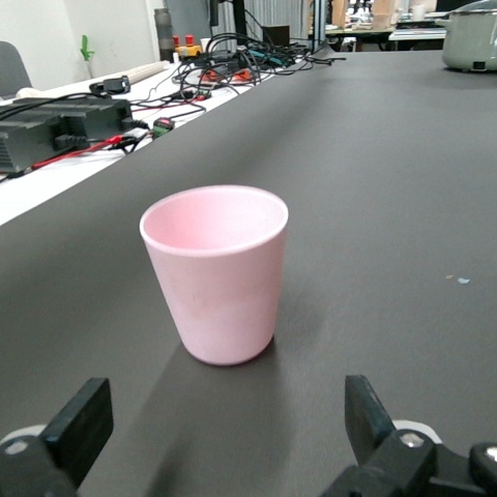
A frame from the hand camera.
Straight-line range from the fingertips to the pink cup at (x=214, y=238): 105 mm.
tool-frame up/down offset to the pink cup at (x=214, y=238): 64 mm up.
